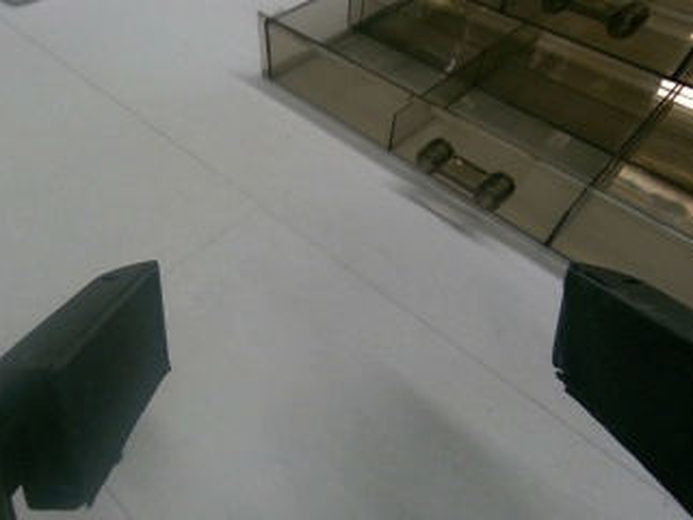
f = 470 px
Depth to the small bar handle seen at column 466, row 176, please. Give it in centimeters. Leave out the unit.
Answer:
17.1
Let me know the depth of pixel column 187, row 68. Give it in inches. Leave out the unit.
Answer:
8.9
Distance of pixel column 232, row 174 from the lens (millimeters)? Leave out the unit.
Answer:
182
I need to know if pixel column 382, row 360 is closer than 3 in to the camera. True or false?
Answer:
false
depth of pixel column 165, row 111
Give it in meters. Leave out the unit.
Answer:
0.203
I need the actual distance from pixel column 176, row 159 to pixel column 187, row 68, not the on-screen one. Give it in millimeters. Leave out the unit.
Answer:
68
